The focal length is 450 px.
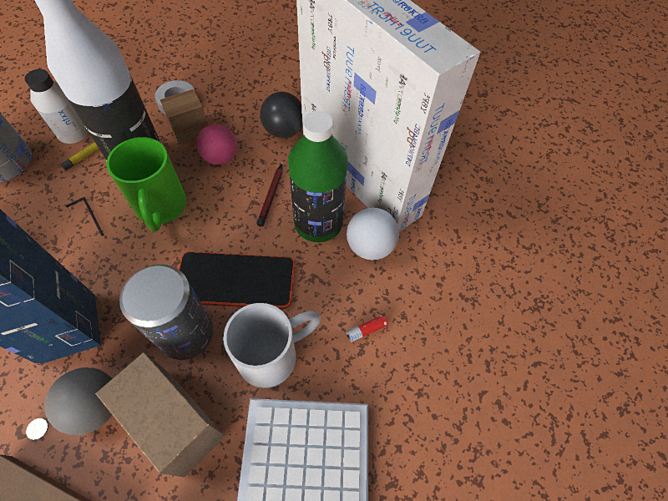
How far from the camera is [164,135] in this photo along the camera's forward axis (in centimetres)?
69.0

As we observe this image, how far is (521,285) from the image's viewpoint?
0.583 meters

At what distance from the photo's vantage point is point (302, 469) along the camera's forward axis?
45.8cm

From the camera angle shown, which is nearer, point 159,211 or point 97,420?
point 97,420

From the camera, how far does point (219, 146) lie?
2.040 feet

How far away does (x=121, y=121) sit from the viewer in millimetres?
543

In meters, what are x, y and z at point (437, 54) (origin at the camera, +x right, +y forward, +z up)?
(0.090, 0.394, 0.171)

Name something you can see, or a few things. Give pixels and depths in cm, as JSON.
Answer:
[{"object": "box", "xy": [384, 93], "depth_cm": 45.9}, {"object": "bottle", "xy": [317, 179], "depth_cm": 49.0}, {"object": "battery", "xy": [366, 328], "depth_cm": 53.5}, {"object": "ball", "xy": [216, 144], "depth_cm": 62.0}]

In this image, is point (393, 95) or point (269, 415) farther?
point (269, 415)

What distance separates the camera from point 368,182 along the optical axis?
591 millimetres

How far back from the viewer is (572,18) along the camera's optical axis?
859 millimetres

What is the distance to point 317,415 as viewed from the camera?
48.3 centimetres

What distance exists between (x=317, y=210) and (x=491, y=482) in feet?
1.151

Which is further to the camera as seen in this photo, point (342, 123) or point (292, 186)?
point (342, 123)

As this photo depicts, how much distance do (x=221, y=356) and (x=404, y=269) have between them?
0.829ft

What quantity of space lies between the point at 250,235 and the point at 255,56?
1.192ft

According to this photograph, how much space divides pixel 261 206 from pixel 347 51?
24.7cm

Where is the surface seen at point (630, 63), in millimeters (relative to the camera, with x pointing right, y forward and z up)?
(526, 801, 333)
